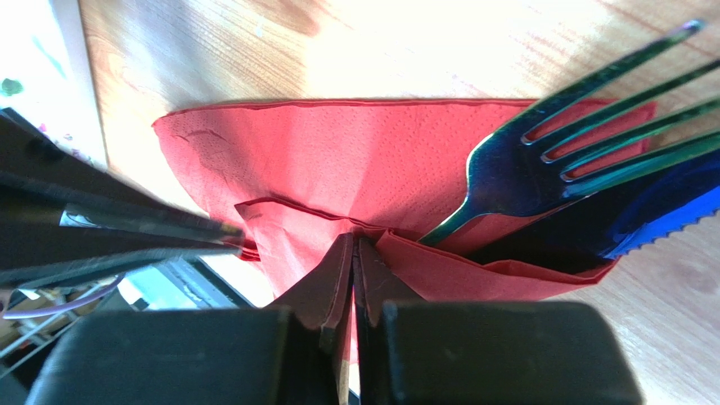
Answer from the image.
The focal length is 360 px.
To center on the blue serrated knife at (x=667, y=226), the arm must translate right.
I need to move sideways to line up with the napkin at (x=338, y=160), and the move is 5 mm left.
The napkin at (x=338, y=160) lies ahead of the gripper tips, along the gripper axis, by 9 mm.
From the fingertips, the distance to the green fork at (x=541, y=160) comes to 84 mm.
